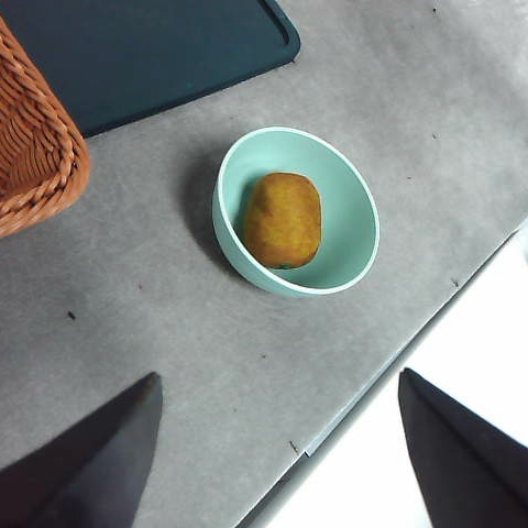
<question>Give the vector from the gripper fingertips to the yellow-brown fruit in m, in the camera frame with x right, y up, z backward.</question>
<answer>(-0.002, 0.060, -0.206)</answer>
